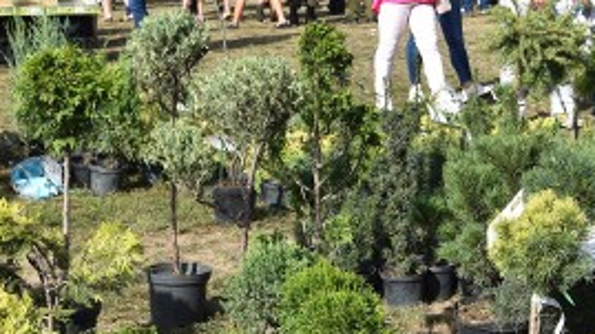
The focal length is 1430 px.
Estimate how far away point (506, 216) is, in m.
4.508
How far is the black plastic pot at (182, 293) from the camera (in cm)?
608.2
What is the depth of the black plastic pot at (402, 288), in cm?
630.5
